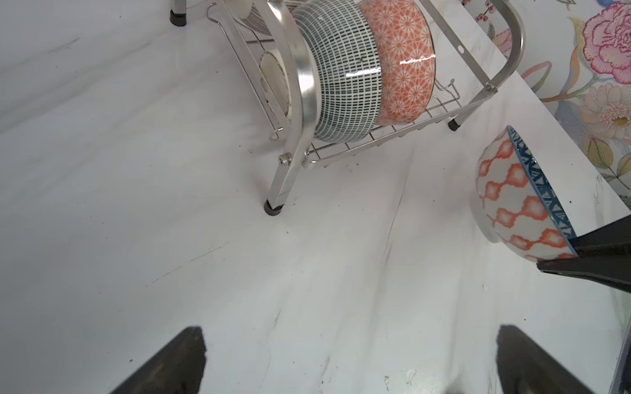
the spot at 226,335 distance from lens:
24.1 cm
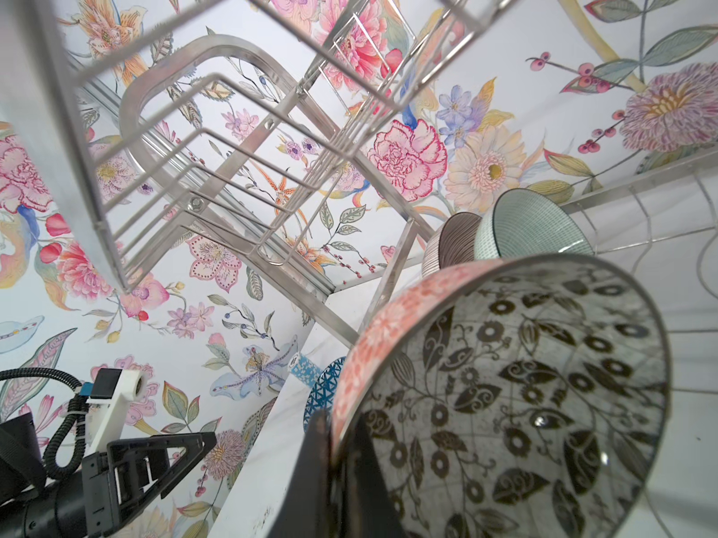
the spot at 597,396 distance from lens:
12.4 cm
